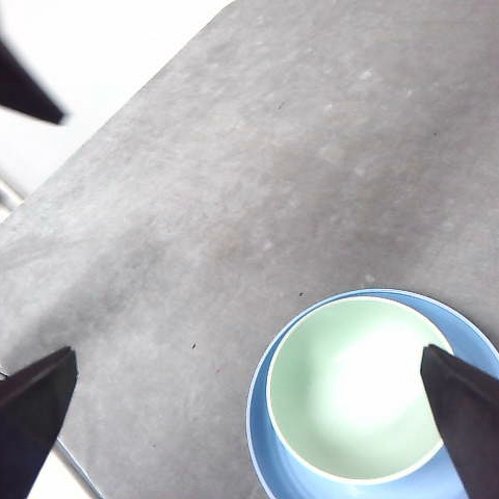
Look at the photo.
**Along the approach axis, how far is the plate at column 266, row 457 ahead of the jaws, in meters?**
0.178 m.

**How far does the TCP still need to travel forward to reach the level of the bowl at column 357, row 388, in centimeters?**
21.3 cm.

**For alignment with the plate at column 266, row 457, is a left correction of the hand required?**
No.

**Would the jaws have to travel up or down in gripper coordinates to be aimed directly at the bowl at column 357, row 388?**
Down.

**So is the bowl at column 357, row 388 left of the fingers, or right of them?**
Right.

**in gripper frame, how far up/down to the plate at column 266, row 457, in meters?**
0.213 m down.

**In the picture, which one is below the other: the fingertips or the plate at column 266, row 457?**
The plate at column 266, row 457.

